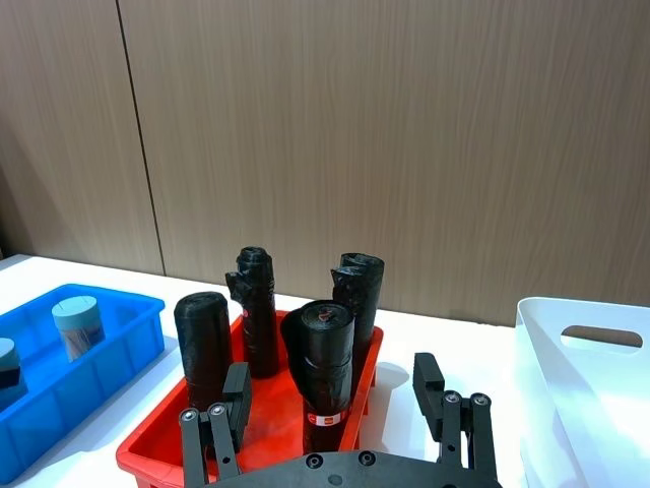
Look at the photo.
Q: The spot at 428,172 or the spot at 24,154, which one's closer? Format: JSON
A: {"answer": "spot at 428,172"}
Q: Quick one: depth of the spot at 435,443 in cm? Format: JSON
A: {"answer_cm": 40.2}
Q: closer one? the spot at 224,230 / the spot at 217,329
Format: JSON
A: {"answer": "spot at 217,329"}
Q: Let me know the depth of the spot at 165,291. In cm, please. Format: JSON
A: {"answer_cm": 71.6}
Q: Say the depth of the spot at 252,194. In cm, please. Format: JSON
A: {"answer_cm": 64.8}
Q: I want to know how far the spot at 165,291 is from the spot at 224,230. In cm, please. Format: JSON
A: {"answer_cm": 16.0}
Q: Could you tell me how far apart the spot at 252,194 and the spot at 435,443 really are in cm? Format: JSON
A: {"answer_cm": 43.8}
